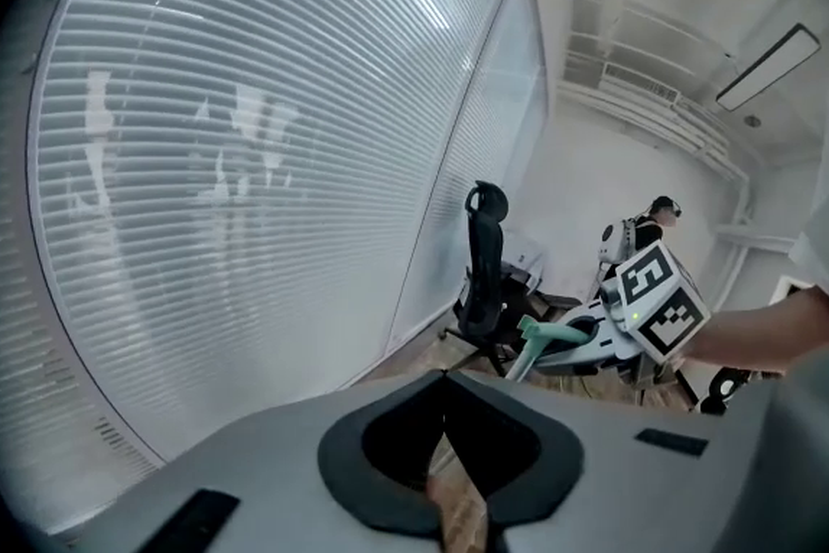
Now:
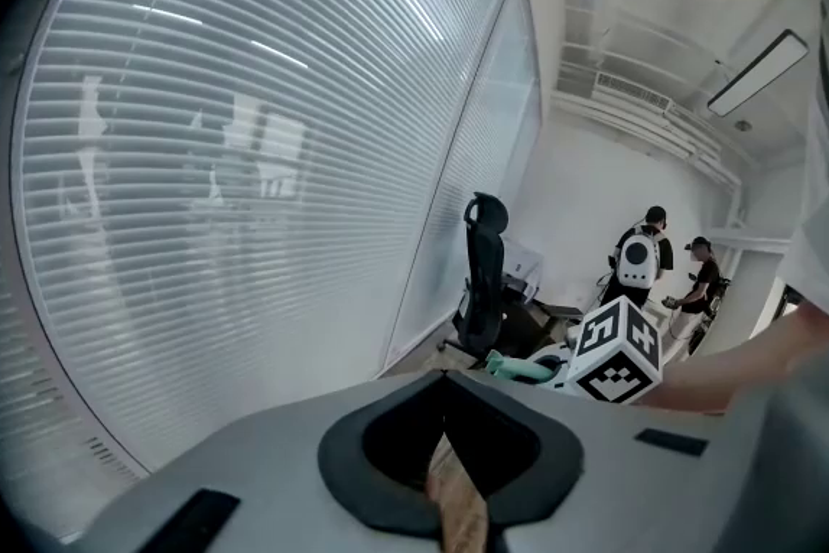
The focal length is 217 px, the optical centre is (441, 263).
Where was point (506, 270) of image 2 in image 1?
[507, 260]
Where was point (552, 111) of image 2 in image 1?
[558, 101]
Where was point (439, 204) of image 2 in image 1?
[440, 192]
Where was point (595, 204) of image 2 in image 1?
[600, 196]
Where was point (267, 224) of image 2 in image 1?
[272, 210]
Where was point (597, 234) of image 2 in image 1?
[600, 227]
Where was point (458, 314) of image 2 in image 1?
[459, 302]
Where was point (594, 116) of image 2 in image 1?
[600, 107]
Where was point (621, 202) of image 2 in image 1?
[625, 193]
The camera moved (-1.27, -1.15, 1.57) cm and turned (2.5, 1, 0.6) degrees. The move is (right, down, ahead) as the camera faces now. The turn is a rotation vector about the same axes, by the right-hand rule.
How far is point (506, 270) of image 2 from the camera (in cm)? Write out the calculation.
Same point in image 1: (507, 260)
Lens distortion: small
Without the rotation = (507, 260) rotated by (-2.5, -1, -0.6) degrees = (503, 269)
Parallax in x = 503 - 506 = -3 px, too small to triangulate
Depth ≈ 255.4 cm
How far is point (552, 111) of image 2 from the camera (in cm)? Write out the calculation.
Same point in image 1: (558, 101)
Lens distortion: too large to triangulate
Depth ≈ 254.1 cm
